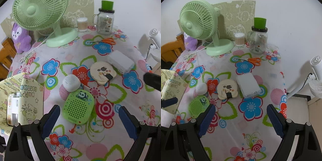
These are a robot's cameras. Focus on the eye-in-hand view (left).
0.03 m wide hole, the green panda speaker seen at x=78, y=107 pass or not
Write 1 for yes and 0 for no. 0
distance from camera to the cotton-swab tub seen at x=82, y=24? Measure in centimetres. ~31.3 cm
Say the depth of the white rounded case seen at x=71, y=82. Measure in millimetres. ~204 mm
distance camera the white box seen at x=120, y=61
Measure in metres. ~0.219 m
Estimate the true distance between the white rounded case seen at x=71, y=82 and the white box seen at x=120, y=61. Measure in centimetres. ~15.9 cm
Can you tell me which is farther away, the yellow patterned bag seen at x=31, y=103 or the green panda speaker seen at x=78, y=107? The green panda speaker
